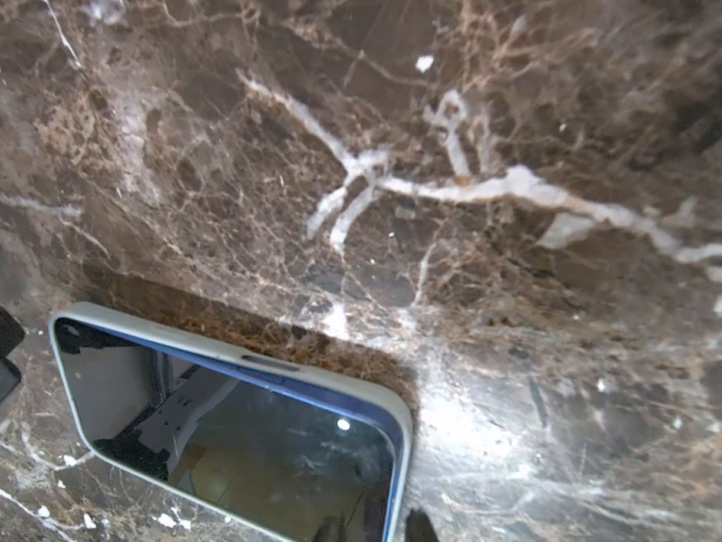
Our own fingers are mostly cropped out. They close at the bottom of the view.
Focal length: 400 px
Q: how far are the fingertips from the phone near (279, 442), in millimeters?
About 66 millimetres.

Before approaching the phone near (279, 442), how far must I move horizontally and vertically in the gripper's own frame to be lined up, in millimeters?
Left by 35 millimetres, down by 22 millimetres.

